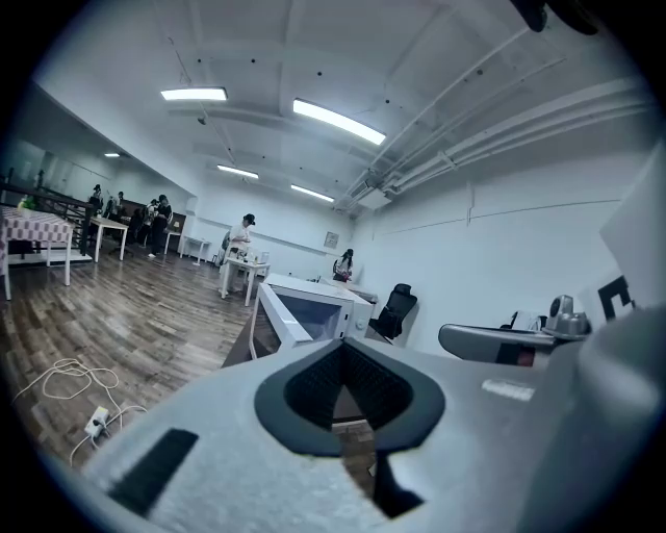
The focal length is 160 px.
The actual distance between the point at (x=199, y=251) and the microwave seen at (x=317, y=309) is close to 5.90 metres.
The estimated depth of the microwave seen at (x=317, y=309) from the camera is 0.64 metres.
Of the point at (x=385, y=153) and the point at (x=199, y=251), the shallower in depth is the point at (x=385, y=153).
